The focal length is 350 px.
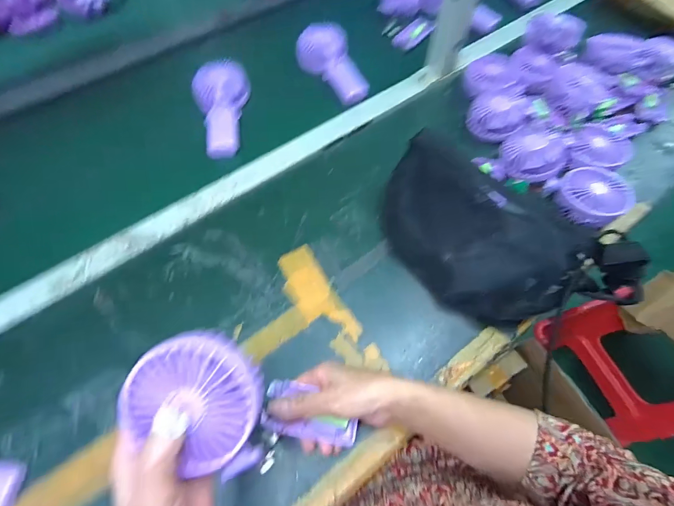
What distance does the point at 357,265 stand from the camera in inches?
18.60

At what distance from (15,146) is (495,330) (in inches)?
34.83

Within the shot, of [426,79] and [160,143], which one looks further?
[160,143]

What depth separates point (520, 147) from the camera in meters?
0.522

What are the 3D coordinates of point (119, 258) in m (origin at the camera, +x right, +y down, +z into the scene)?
(-0.300, 0.007, 0.477)

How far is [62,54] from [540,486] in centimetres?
109.7

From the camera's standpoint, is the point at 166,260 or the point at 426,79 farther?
the point at 426,79

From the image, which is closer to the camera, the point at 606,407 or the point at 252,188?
the point at 252,188

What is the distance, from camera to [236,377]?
224mm

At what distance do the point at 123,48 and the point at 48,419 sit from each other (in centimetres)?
76.3

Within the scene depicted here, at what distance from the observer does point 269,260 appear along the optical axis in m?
0.482

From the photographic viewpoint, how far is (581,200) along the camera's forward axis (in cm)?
48.2

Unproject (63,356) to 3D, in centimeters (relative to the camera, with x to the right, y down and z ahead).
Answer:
(-33.1, 12.5, 42.0)

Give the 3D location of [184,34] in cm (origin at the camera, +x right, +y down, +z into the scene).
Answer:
(-34.6, -49.7, 79.3)

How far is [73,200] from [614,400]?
1.437 m

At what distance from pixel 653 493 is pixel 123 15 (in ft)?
3.776

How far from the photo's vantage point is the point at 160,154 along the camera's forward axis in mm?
733

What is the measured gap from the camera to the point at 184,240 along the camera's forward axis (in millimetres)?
497

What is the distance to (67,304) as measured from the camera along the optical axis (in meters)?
0.448

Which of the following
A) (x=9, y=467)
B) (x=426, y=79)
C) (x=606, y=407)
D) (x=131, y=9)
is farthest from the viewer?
(x=606, y=407)

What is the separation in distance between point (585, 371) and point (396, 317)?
94.3 centimetres

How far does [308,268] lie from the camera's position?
475 mm

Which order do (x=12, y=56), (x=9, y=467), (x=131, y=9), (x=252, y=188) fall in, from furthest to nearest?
1. (x=131, y=9)
2. (x=12, y=56)
3. (x=252, y=188)
4. (x=9, y=467)
